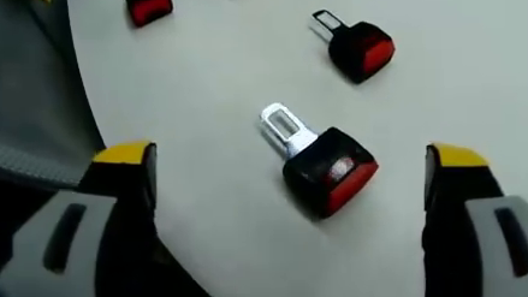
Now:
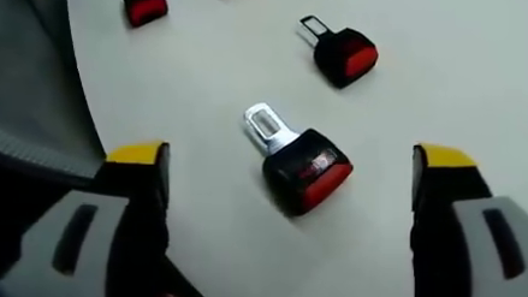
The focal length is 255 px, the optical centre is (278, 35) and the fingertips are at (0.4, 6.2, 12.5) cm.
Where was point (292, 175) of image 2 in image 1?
[317, 177]
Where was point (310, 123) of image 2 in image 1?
[331, 121]
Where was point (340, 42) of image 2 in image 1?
[356, 36]
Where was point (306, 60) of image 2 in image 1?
[320, 56]
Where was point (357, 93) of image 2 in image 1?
[375, 87]
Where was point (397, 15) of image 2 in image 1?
[408, 7]
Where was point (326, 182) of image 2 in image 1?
[352, 182]
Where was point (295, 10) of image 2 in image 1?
[304, 5]
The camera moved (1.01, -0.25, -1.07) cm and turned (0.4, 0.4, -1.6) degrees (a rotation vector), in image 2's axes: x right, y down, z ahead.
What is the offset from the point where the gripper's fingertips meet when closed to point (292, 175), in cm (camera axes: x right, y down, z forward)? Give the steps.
In image 1: (317, 177)
Lens distortion: too large to triangulate
Depth ≈ 14.2 cm
Right of the camera ≈ 0.9 cm
Down from the camera ≈ 8.7 cm
Offset = (right, down, depth) - fingertips = (0.9, 8.7, 14.2) - (0.4, 6.2, 12.5) = (0.5, 2.5, 1.7) cm
Would closing now pinch that exact spot? no
